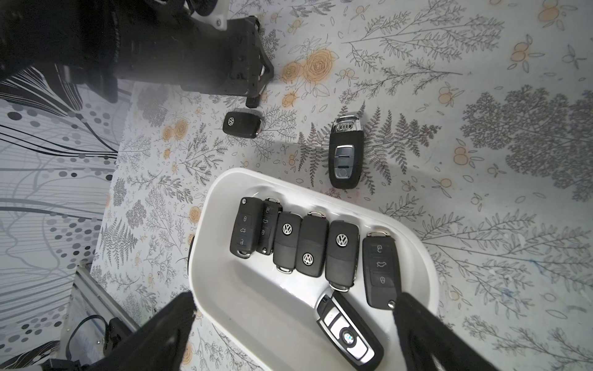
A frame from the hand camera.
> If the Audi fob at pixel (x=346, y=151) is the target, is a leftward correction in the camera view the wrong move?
yes
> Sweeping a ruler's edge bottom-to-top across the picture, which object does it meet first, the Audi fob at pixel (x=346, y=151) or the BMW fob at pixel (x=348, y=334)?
the BMW fob
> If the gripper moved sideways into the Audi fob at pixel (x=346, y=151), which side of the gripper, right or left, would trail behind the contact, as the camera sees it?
left
